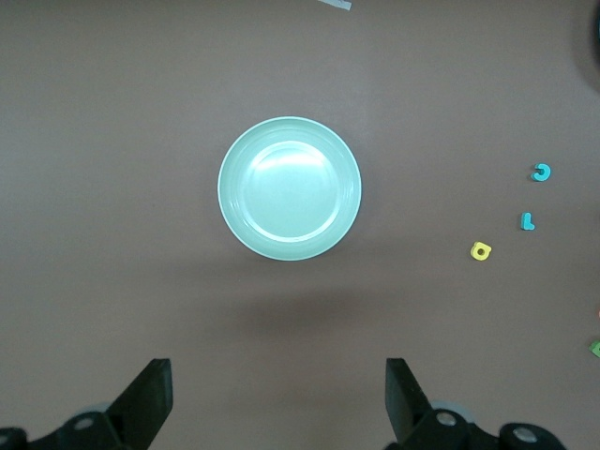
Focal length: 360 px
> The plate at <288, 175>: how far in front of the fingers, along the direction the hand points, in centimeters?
36.5
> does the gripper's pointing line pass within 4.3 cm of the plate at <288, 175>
no
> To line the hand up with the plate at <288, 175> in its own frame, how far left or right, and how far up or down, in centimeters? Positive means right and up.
[-1.1, 10.7]
